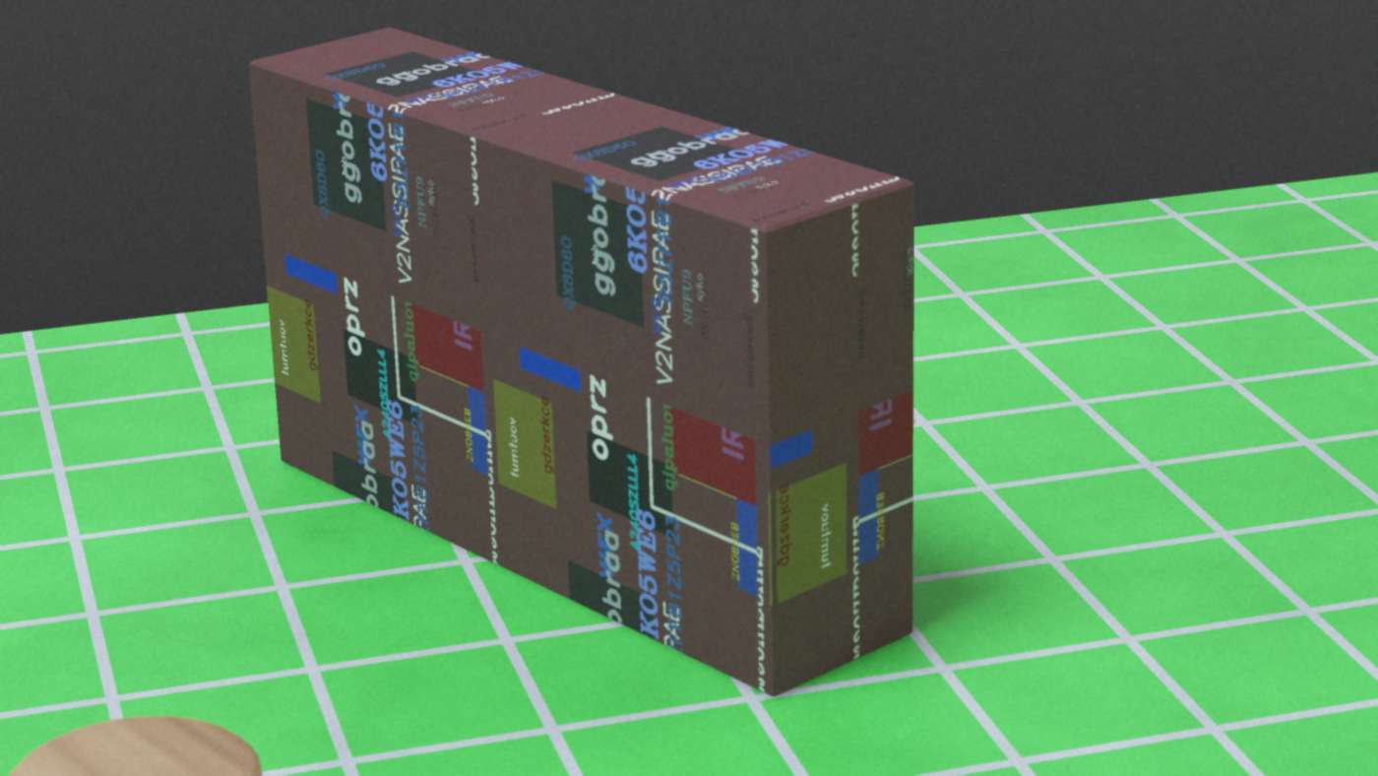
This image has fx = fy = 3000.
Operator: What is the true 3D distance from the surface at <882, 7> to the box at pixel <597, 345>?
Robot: 3685 millimetres.
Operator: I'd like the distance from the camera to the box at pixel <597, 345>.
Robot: 597 millimetres.
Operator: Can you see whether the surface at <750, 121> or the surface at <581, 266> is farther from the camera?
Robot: The surface at <750, 121>.
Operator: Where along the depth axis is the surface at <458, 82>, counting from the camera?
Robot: 644 millimetres.
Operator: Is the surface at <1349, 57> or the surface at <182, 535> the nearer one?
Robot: The surface at <182, 535>.
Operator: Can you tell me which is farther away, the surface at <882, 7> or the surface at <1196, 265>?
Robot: The surface at <882, 7>.
